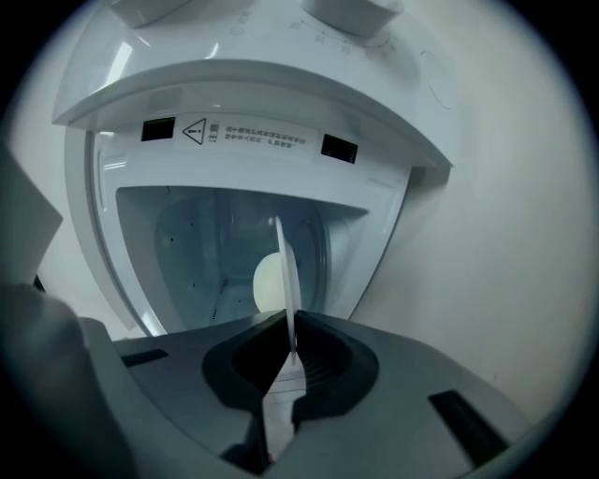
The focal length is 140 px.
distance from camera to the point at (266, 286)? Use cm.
The point at (266, 286) sits 13.8 centimetres from the camera.
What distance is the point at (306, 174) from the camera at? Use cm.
The range from the camera to the point at (306, 174) is 7.4 centimetres.
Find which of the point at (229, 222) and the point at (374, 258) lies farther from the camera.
Of the point at (229, 222) and the point at (374, 258), the one with the larger depth is the point at (229, 222).
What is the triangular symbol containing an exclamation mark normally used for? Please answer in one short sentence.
It is normally used to warn people of a hazard or to advise caution.
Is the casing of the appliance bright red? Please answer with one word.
No
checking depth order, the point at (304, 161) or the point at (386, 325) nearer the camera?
Of the point at (304, 161) and the point at (386, 325), the lower depth value goes to the point at (304, 161).
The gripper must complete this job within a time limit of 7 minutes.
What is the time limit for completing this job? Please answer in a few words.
7 minutes
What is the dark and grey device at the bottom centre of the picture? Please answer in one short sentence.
It is a gripper.
